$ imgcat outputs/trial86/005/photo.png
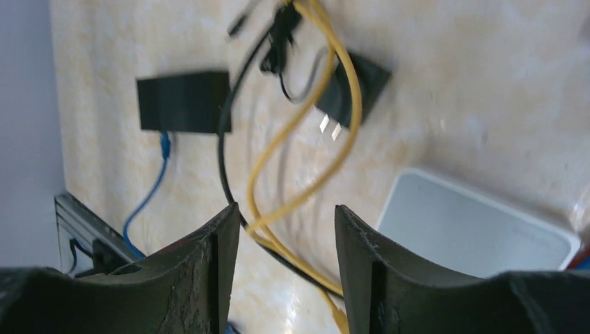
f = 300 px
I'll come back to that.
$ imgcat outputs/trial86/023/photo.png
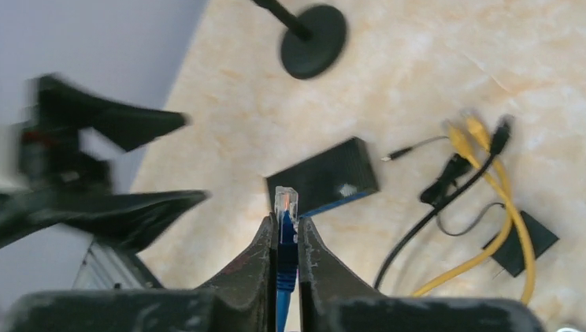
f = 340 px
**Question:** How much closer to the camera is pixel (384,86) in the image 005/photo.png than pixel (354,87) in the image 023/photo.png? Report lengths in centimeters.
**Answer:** 21.7 cm.

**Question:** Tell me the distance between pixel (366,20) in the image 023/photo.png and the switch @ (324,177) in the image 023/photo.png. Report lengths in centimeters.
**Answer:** 21.8 cm.

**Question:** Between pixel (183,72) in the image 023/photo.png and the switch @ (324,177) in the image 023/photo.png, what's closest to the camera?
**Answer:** The switch @ (324,177) in the image 023/photo.png.

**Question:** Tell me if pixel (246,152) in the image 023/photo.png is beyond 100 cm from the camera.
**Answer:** No.

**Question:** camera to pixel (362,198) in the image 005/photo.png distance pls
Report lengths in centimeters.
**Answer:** 25.2 cm.

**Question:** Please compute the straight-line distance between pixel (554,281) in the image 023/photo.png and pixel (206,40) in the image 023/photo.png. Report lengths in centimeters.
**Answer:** 63.4 cm.

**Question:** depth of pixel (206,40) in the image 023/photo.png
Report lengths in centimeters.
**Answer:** 65.4 cm.

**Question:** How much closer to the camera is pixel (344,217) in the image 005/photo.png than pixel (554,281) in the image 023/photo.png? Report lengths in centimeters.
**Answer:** 16.0 cm.

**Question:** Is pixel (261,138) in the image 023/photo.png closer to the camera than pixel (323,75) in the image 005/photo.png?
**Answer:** No.

